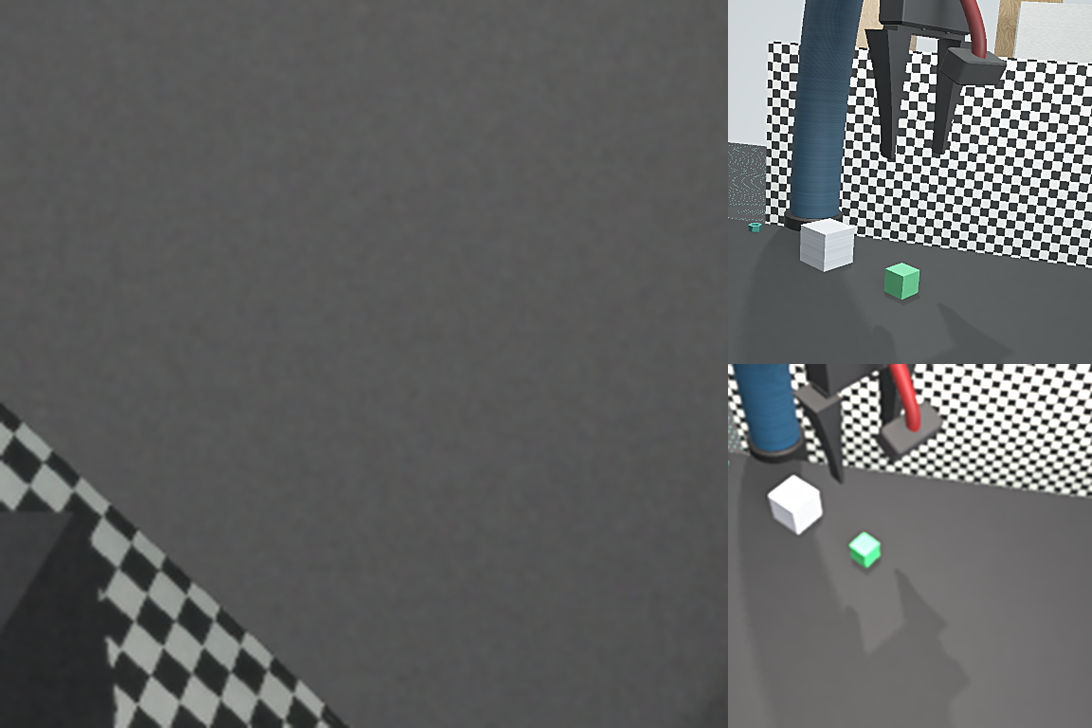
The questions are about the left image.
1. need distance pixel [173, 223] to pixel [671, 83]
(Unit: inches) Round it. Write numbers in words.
three inches
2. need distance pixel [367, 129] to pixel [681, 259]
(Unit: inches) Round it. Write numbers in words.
two inches
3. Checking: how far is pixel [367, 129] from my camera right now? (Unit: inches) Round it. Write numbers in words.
ten inches
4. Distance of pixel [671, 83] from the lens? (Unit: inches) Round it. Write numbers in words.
nine inches
